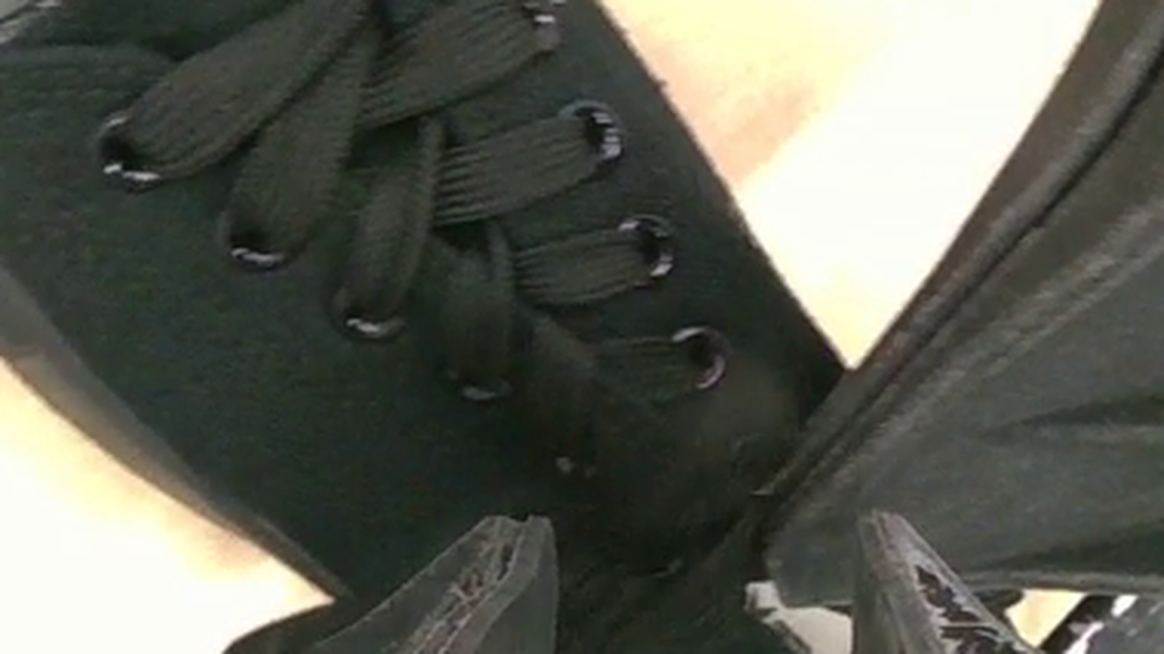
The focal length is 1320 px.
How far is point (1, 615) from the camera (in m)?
0.178
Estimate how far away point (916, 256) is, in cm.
26.5
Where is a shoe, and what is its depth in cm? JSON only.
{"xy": [238, 112], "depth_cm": 14.7}
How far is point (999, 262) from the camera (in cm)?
14.5
